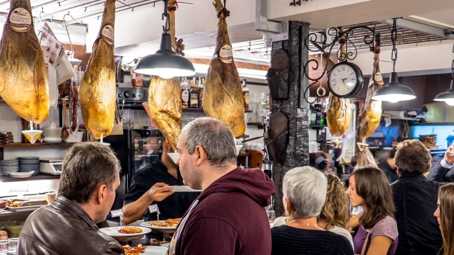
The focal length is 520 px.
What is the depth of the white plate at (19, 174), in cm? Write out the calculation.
Opposite edges: (7, 174), (34, 172)
Actual span: about 37.0 cm
Apparent span = sqrt((34 - 7)^2 + (174 - 172)^2) = 27 px
Depth = focal length * actual span / apparent span = 520 * 37.0 / 27 = 712.6 cm
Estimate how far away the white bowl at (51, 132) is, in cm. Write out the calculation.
Opposite edges: (42, 132), (61, 134)
Actual span: about 25.7 cm
Apparent span = sqrt((61 - 42)^2 + (134 - 132)^2) = 19 px
Depth = focal length * actual span / apparent span = 520 * 25.7 / 19 = 703.4 cm
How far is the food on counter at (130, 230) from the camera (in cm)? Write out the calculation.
Opposite edges: (119, 230), (142, 230)
Actual span: about 15.5 cm
Apparent span = 142 - 119 = 23 px
Depth = focal length * actual span / apparent span = 520 * 15.5 / 23 = 350.4 cm
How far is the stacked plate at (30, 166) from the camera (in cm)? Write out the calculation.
Opposite edges: (18, 165), (39, 165)
Actual span: about 28.3 cm
Apparent span = 39 - 18 = 21 px
Depth = focal length * actual span / apparent span = 520 * 28.3 / 21 = 700.8 cm
